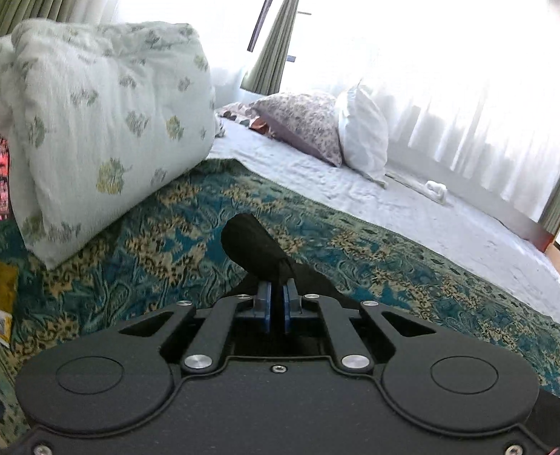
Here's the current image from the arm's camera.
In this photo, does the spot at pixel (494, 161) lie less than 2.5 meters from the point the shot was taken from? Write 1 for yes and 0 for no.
1
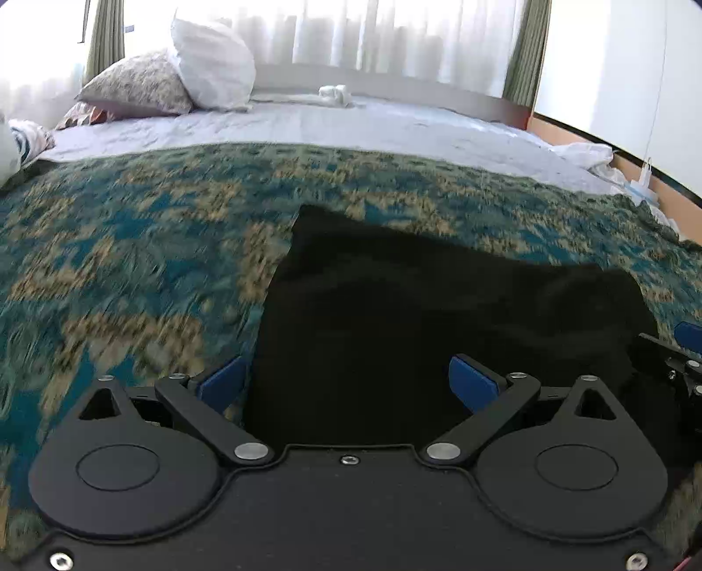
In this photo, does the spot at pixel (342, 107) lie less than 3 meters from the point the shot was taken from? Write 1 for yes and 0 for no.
1
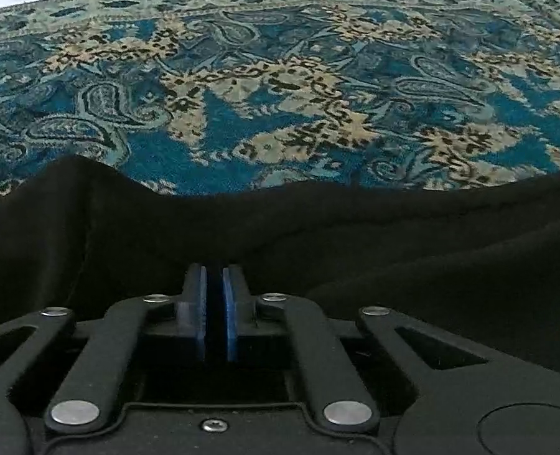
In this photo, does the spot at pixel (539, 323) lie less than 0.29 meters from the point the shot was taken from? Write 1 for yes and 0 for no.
1
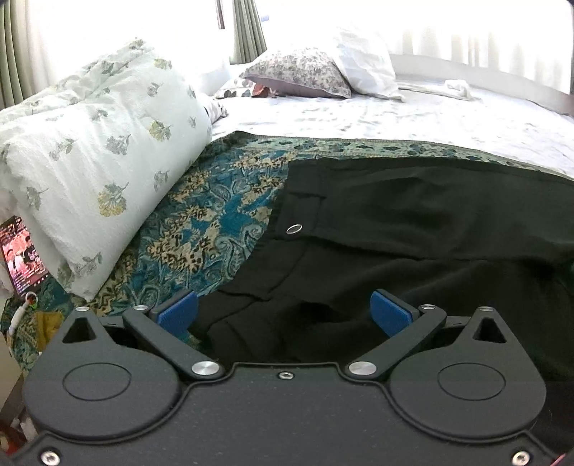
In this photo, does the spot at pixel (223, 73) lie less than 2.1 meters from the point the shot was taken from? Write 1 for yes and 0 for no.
1
